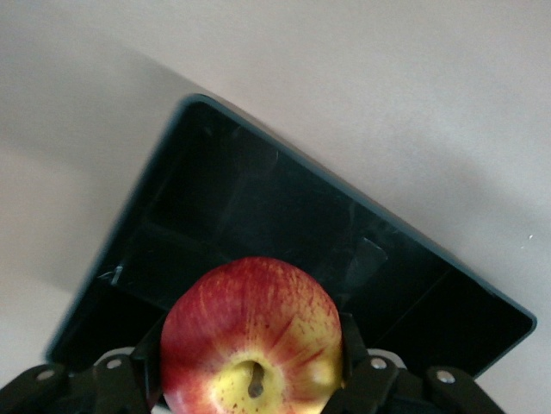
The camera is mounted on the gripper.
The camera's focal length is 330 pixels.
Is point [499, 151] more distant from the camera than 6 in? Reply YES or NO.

YES.

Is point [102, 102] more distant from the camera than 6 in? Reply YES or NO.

YES.

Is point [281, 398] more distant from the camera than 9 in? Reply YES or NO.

NO.

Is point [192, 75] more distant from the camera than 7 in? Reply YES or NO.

YES.

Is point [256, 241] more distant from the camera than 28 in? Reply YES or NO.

NO.

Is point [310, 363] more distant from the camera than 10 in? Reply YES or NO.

NO.

